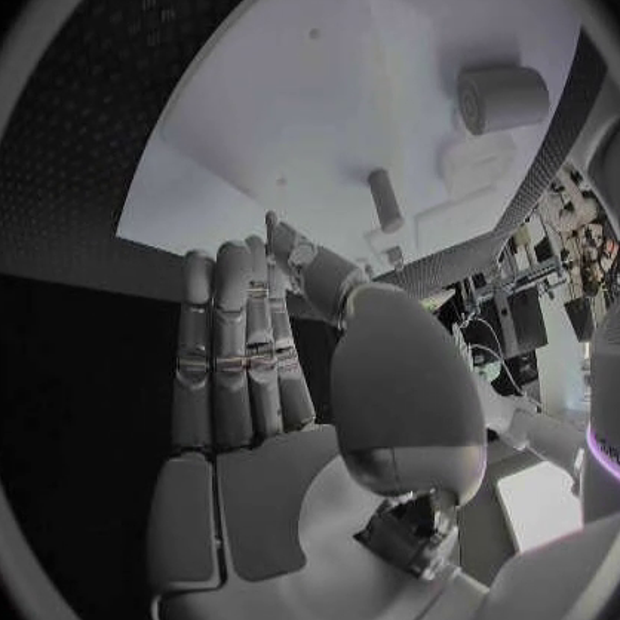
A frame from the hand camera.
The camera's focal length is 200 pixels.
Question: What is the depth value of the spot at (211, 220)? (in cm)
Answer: Its depth is about 15 centimetres.

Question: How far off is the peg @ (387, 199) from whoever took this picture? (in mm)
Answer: Estimated at 126 millimetres.

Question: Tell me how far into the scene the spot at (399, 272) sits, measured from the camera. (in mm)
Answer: The spot at (399, 272) sits about 407 millimetres away.

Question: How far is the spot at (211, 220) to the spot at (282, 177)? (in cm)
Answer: Around 7 centimetres, point to point.

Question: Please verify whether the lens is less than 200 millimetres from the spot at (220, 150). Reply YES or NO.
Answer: YES

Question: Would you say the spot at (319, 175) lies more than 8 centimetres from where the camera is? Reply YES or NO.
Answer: YES

